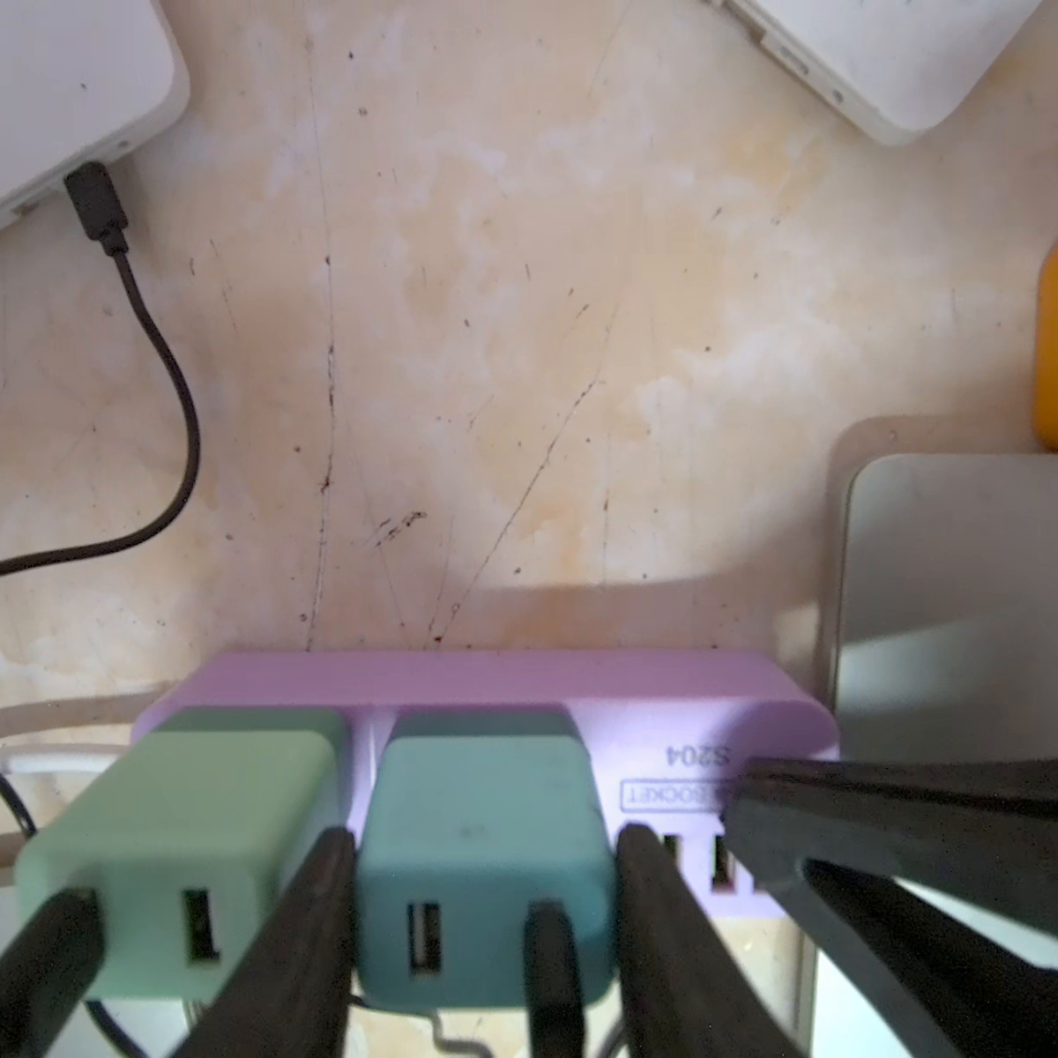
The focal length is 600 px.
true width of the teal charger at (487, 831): 4 cm
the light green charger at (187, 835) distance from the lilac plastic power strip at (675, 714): 10 cm
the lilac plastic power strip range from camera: 13 cm
